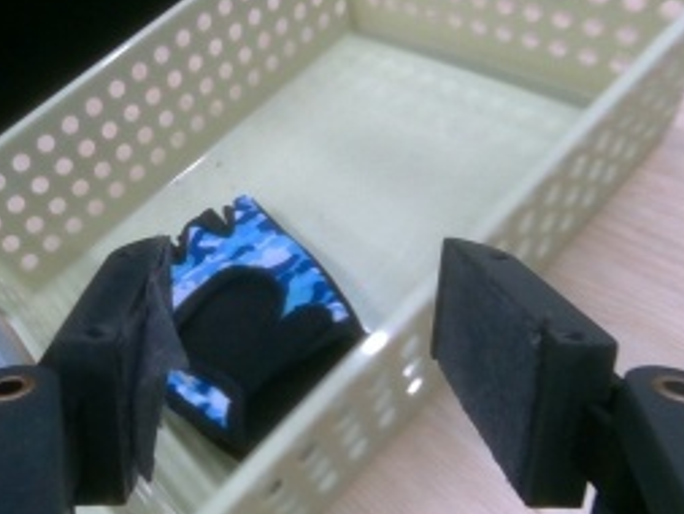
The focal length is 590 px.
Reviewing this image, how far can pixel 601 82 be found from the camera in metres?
0.293

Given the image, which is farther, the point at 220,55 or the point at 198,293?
the point at 220,55

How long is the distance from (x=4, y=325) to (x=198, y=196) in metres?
0.131

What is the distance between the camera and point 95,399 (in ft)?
0.222

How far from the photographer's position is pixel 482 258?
9.9 centimetres

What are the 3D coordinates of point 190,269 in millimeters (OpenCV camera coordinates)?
(-69, 6, 261)

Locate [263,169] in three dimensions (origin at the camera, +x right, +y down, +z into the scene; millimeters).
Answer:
(-44, -48, 319)

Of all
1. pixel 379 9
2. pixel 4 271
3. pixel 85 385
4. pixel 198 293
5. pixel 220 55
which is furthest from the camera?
pixel 379 9

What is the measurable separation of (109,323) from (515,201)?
134 mm

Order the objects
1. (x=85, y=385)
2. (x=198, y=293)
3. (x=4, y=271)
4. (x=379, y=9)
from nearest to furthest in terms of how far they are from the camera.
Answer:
(x=85, y=385) → (x=198, y=293) → (x=4, y=271) → (x=379, y=9)

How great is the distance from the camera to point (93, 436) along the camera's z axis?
69 mm

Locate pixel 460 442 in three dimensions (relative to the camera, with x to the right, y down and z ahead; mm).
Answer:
(42, 67, 223)

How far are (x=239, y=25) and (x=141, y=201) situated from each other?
11.1 cm

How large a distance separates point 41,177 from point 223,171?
0.098 m

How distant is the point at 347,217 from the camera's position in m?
0.291

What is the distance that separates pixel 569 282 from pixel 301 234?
0.118 metres

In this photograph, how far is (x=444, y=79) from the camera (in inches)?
13.05

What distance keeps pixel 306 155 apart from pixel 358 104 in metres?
0.044

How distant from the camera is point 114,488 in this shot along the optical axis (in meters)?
0.071

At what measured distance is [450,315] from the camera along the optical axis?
0.109 meters

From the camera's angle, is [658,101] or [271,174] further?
[271,174]

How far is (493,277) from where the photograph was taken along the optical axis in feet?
0.303

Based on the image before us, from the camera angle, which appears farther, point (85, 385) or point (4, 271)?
point (4, 271)
